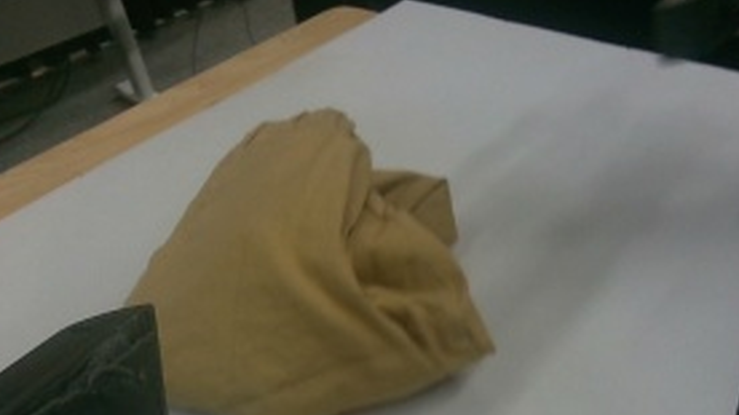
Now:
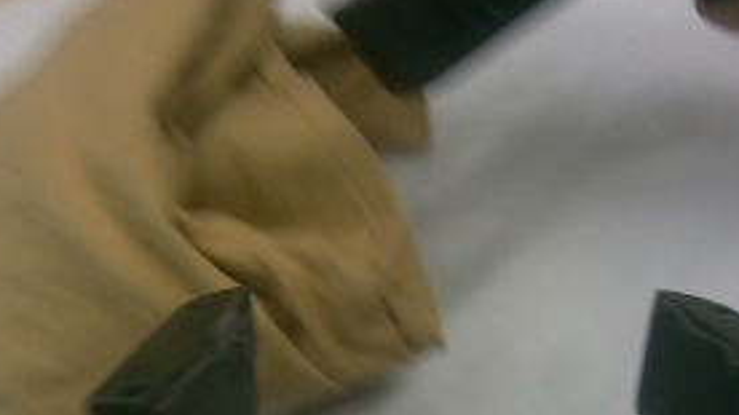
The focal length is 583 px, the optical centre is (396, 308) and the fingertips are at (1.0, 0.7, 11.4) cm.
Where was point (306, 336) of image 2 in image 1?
[428, 347]
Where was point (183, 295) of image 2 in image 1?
[366, 329]
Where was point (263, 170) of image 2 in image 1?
[386, 259]
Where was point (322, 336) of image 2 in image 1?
[435, 346]
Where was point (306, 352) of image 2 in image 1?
[428, 356]
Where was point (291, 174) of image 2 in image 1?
[402, 260]
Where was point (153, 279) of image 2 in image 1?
[349, 322]
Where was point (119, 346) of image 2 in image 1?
[324, 361]
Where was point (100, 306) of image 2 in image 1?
[315, 339]
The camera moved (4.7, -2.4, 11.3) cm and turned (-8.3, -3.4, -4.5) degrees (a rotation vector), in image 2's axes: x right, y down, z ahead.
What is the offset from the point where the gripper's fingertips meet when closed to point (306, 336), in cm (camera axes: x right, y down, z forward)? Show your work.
In image 1: (428, 347)
Lens distortion: small
Corrected for the turn = (428, 347) rotated by (8.3, 3.4, 4.5) degrees = (463, 266)
Parallax in x = 463 - 306 = 157 px
Pixels from centre = 463 - 396 = 67 px
Depth = (focal length × move right - pixels from centre × move ahead) / parallax = (583 × 4.7 - 67 × 11.3) / 157 = (2740.1 - 757.1) / 157 = 1983 / 157 = 12.6 cm
Right of the camera = (x - centre x) × depth / focal length = (306 - 396) × 12.6 / 583 = -1.9 cm
Down from the camera = (y - centre y) × depth / focal length = (336 - 308) × 12.6 / 583 = 0.6 cm
From the fingertips = (right, down, depth) - fingertips = (-1.9, 0.6, 12.6) - (1.0, 0.7, 11.4) = (-2.9, -0.1, 1.2) cm
Between the fingers? maybe
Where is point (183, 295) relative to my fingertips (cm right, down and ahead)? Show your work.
In image 1: (366, 329)
Lens distortion: small
Corrected for the turn = (366, 329) rotated by (8.3, 3.4, 4.5) degrees = (402, 243)
Parallax in x = 402 - 183 = 219 px
Pixels from centre = 402 - 396 = 6 px
Depth = (focal length × move right - pixels from centre × move ahead) / parallax = (583 × 4.7 - 6 × 11.3) / 219 = (2740.1 - 67.8) / 219 = 2672.3 / 219 = 12.2 cm
Right of the camera = (x - centre x) × depth / focal length = (183 - 396) × 12.2 / 583 = -4.5 cm
Down from the camera = (y - centre y) × depth / focal length = (295 - 308) × 12.2 / 583 = -0.3 cm
From the fingertips = (right, down, depth) - fingertips = (-4.5, -0.3, 12.2) - (1.0, 0.7, 11.4) = (-5.5, -1.0, 0.8) cm
Between the fingers? no
